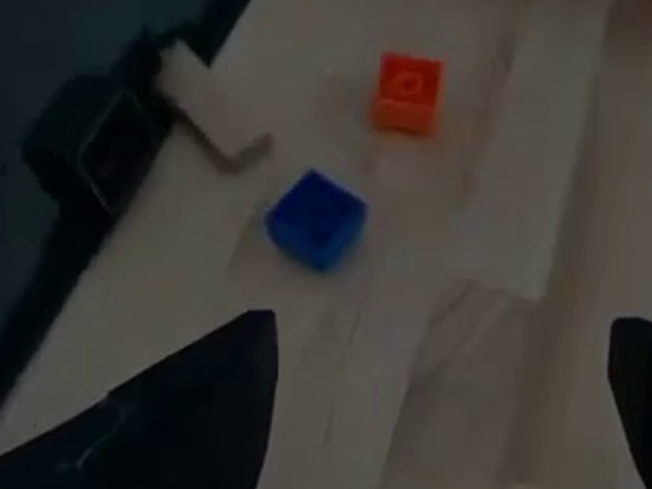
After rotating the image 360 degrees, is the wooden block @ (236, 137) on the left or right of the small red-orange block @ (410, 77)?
Left

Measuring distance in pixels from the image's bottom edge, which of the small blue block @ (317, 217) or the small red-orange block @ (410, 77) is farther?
The small red-orange block

